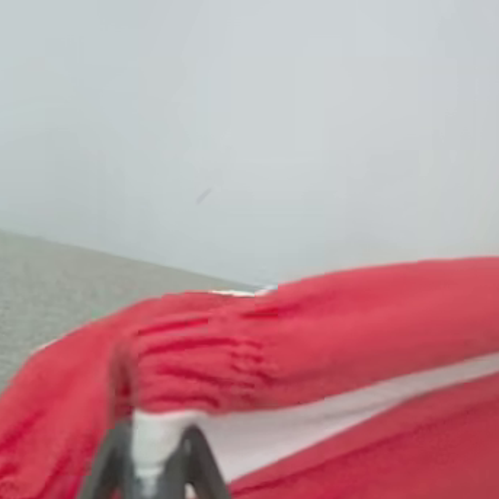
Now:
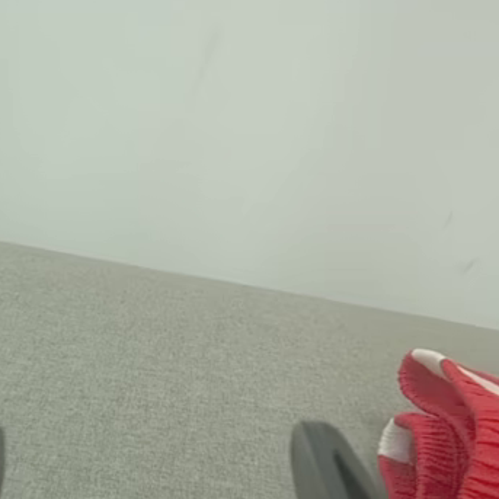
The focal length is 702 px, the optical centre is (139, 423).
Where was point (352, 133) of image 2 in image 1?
[79, 33]
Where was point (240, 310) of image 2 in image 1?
out of view
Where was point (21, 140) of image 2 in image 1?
out of view
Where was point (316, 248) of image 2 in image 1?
[35, 172]
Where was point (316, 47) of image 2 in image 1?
out of view
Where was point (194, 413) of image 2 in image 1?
out of view
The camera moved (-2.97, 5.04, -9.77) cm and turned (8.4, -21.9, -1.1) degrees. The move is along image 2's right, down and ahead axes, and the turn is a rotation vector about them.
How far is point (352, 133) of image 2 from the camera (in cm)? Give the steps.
Match in image 1: (79, 33)
Lens distortion: too large to triangulate
Depth by eye ≈ 58.5 cm
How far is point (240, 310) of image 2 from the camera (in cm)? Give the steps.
Match in image 1: out of view, so can't triangulate
Depth by eye ≈ 42.4 cm
